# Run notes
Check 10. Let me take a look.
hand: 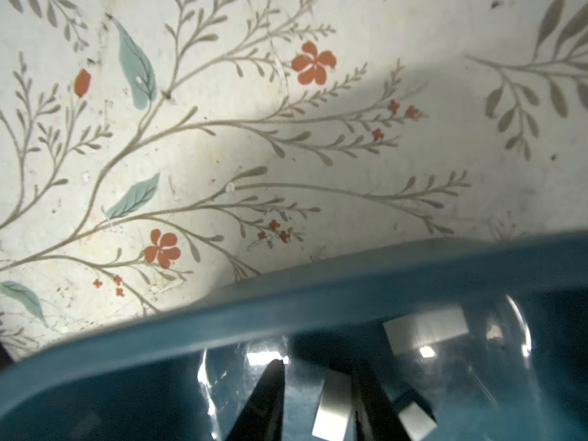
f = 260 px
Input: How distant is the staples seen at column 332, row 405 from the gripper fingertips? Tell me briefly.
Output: About 0.6 inches straight-line.
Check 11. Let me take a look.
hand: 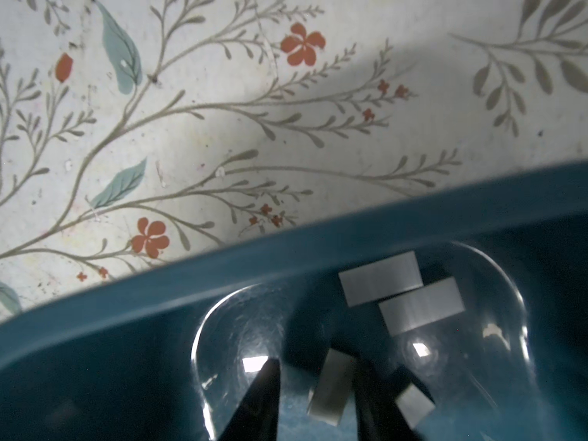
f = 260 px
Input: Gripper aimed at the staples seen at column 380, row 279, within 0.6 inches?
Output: No.
